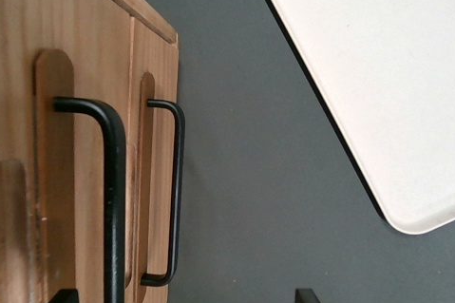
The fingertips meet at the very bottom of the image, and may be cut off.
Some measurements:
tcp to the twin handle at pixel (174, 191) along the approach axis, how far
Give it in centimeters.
Something like 18.2 centimeters.
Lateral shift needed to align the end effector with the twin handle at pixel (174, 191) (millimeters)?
20 millimeters to the left, more or less.
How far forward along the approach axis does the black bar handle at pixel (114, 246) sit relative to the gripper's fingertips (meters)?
Around 0.018 meters forward.
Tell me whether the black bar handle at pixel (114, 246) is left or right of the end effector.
I'd say left.
